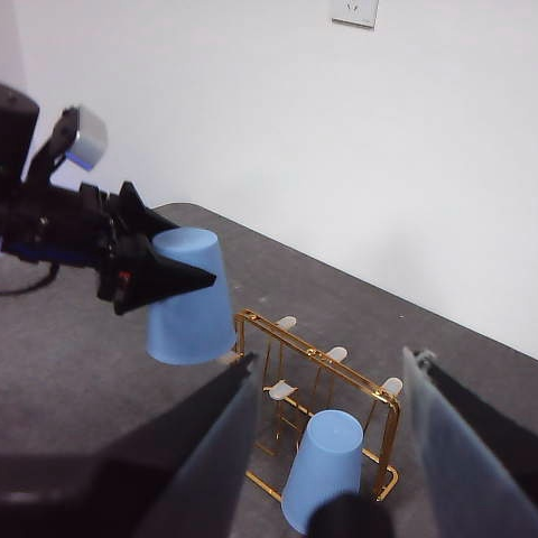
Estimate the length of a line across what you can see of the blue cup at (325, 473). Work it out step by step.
True span ≈ 6.9 cm
Edge pixels: (293, 462), (359, 485)
Span in the image = sqrt((359 - 293)^2 + (485 - 462)^2) = 70 px
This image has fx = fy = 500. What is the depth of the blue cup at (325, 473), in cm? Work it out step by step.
Distance = focal length * true span / span in the image = 500 * 6.9 / 70 = 49.3 cm
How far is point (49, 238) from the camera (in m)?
0.350
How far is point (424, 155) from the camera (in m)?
0.852
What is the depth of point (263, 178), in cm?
105.4
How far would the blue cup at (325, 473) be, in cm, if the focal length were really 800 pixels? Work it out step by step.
Distance = focal length * true span / span in the image = 800 * 6.9 / 70 = 78.9 cm
